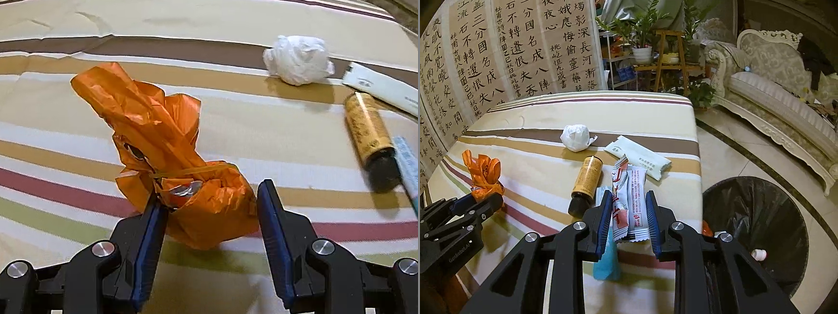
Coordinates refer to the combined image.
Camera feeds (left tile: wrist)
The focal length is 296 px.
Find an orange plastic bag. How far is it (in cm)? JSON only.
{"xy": [181, 161], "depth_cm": 10.9}
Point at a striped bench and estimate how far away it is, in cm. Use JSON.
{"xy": [15, 95], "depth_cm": 20.8}
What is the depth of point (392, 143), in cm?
17.6
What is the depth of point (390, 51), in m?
0.27
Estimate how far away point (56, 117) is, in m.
0.19
